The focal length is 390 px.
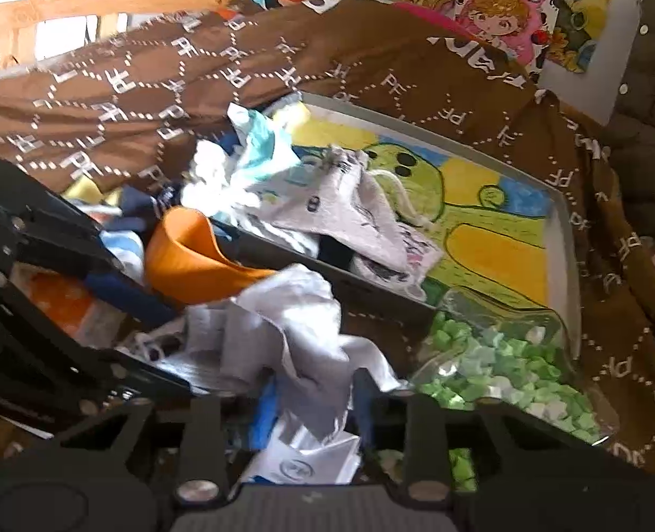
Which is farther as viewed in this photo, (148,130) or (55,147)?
(148,130)

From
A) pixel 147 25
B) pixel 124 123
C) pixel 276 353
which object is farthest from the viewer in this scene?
pixel 147 25

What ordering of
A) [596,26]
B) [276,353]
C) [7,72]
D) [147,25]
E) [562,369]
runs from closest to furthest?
1. [276,353]
2. [562,369]
3. [7,72]
4. [147,25]
5. [596,26]

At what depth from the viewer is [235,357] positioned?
154mm

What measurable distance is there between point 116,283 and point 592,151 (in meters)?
0.638

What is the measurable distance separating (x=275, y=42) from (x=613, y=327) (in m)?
0.581

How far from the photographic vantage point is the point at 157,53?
0.432 meters

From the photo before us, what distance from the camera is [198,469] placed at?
0.059 metres

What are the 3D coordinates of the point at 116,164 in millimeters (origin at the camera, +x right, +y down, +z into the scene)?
(-207, -103, 342)

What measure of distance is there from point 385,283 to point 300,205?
86 mm

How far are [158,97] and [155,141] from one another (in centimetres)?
8.2

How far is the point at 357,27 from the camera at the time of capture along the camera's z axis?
567mm

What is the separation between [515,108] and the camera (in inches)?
19.16

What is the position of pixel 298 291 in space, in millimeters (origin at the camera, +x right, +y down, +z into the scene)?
(-12, 11, 164)

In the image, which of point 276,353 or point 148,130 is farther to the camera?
point 148,130

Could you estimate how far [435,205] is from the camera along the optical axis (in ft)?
1.365

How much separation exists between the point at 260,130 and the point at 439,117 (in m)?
0.274

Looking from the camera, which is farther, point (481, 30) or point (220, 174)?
point (481, 30)

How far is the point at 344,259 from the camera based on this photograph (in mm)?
323

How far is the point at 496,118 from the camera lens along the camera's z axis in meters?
0.482

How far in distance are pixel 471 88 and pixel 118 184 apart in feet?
1.588

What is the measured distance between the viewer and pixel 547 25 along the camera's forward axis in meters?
0.741

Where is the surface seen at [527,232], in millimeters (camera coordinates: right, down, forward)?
(232, -41, 414)
